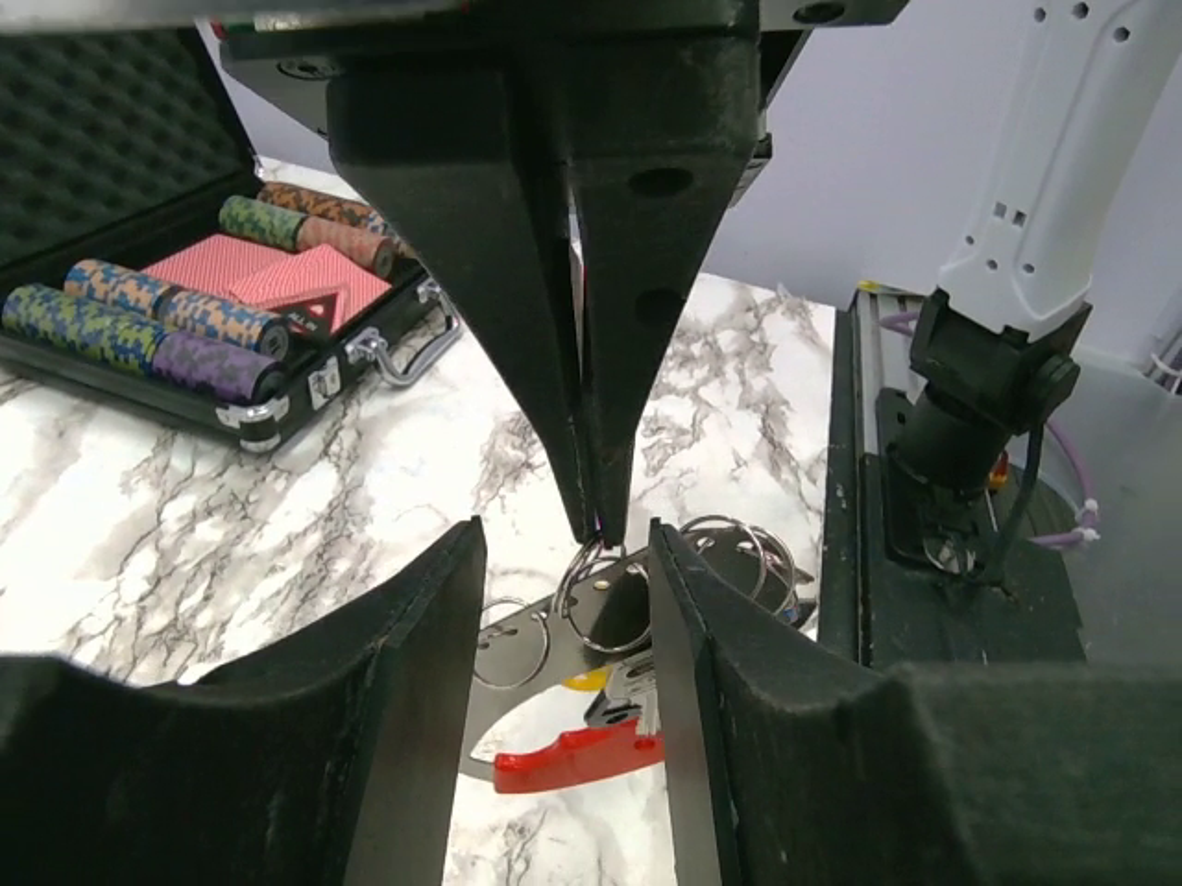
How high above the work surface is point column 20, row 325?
approx. 0.036 m
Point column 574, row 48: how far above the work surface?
approx. 0.281 m
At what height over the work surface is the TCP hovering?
approx. 0.188 m
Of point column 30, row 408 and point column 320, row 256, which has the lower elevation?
point column 30, row 408
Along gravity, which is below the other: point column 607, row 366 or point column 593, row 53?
point column 607, row 366
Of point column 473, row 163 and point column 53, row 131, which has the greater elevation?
point column 473, row 163
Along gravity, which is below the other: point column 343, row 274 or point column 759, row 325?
point column 759, row 325
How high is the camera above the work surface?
approx. 0.297 m
